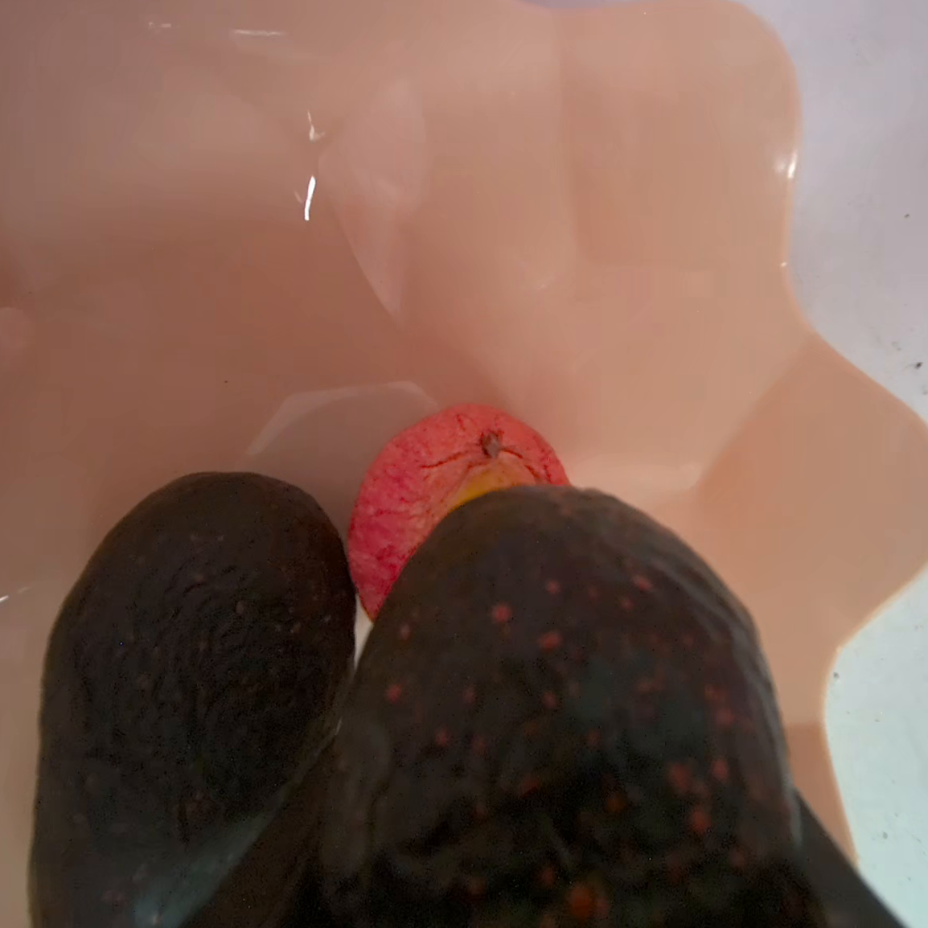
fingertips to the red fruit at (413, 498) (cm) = 5.0
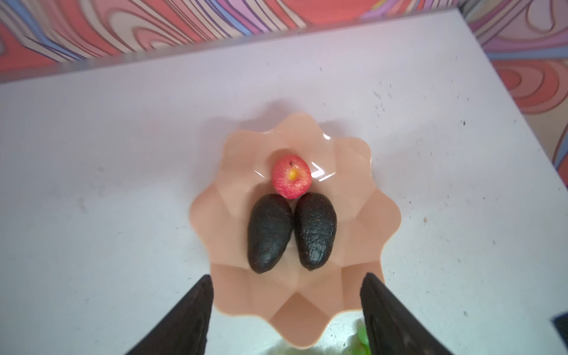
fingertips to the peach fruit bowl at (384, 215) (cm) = 23.1
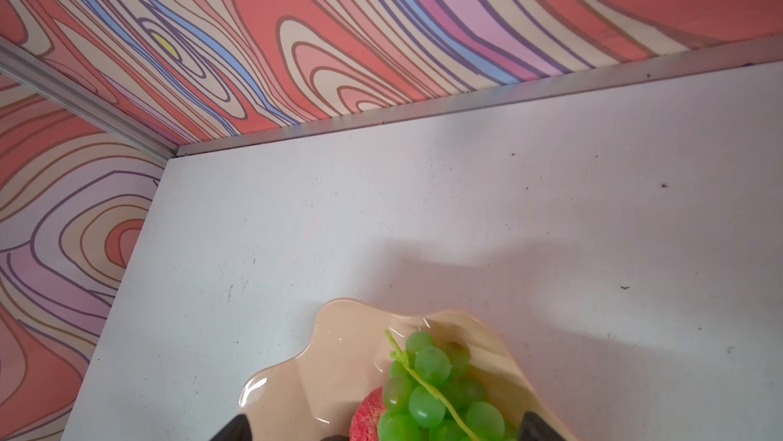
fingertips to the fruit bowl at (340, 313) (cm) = 12.9
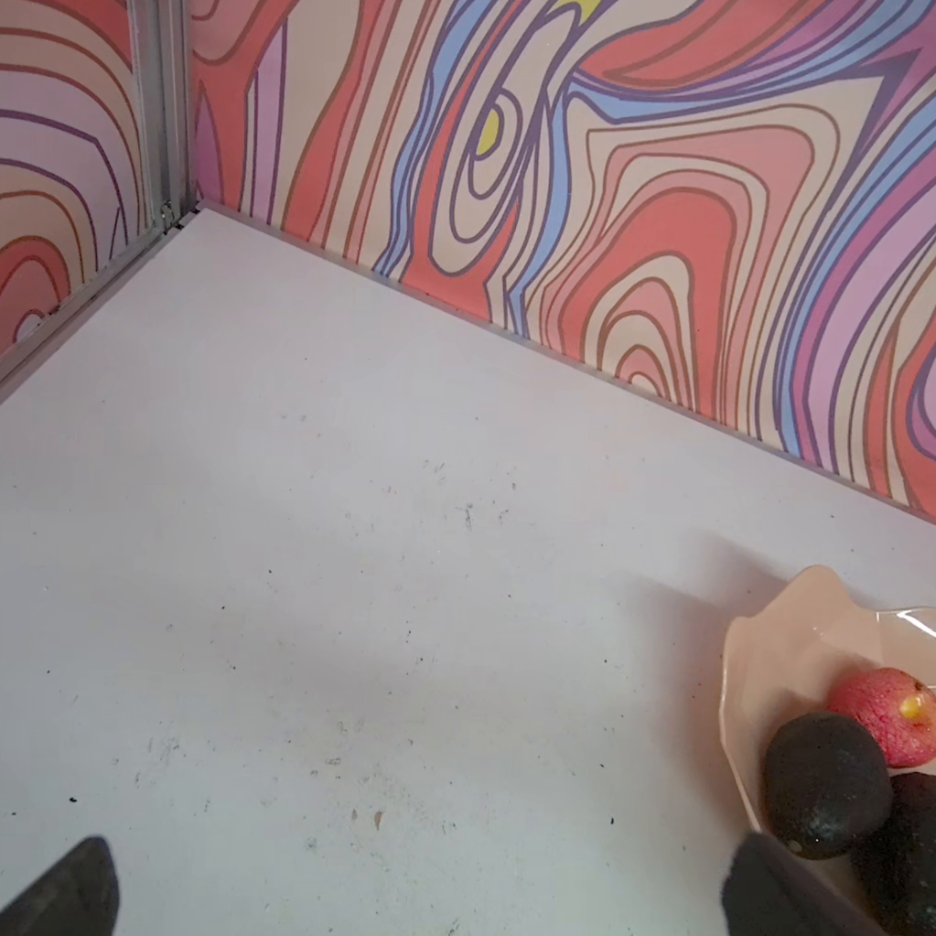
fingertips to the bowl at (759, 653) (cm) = 36.8
